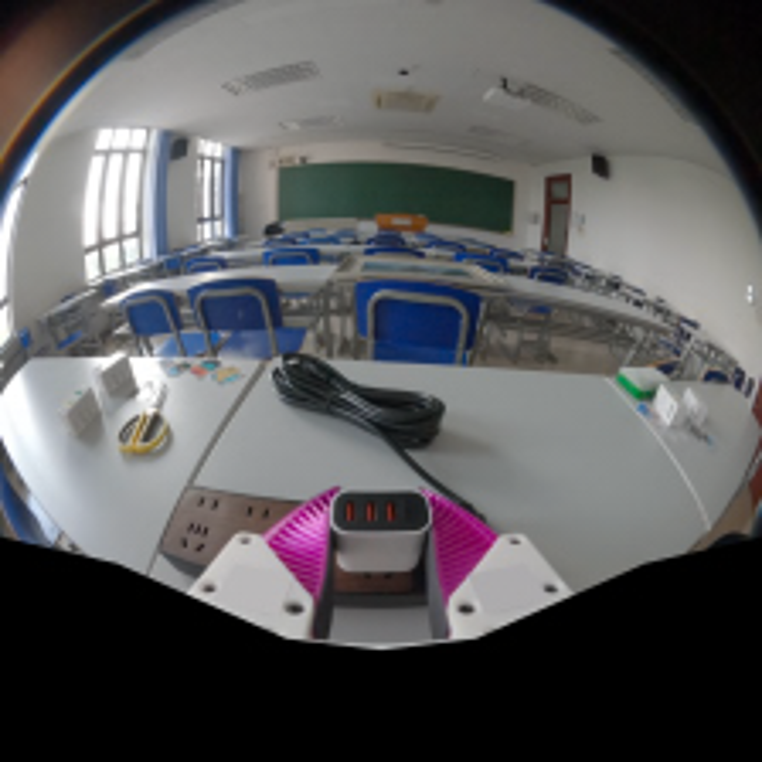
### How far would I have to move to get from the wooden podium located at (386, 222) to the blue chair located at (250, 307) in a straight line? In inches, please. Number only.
188.3

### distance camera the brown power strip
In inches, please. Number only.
6.5

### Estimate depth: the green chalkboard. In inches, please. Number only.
216.3

